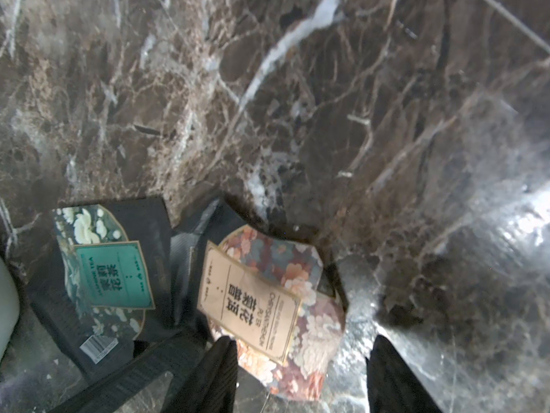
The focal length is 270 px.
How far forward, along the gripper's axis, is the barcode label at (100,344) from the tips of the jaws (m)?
0.054 metres ahead.
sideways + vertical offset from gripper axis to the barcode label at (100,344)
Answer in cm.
Go 13.4 centimetres to the left and 7.7 centimetres down.
